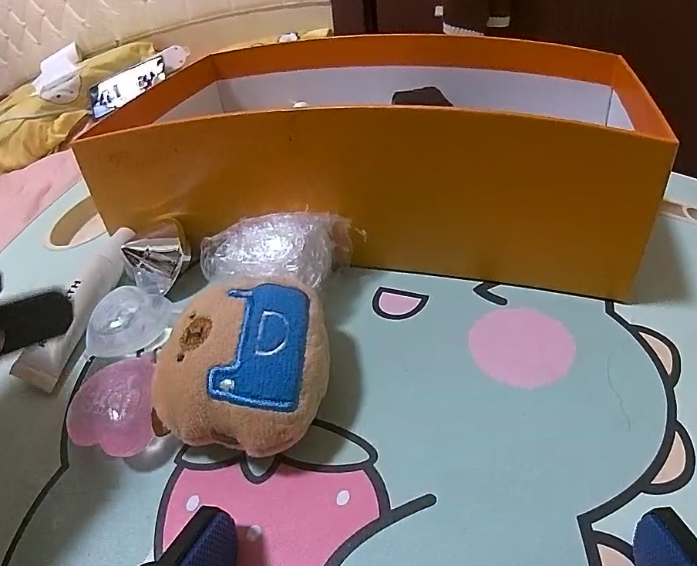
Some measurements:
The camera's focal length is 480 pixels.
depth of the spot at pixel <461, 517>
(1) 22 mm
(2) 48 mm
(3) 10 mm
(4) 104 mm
4

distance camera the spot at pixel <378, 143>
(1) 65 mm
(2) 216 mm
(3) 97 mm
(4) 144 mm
4

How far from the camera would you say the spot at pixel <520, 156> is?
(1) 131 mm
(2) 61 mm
1

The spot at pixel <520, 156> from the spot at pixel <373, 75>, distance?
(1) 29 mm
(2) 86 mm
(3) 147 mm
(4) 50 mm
3

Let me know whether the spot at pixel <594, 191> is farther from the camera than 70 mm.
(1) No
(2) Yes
2

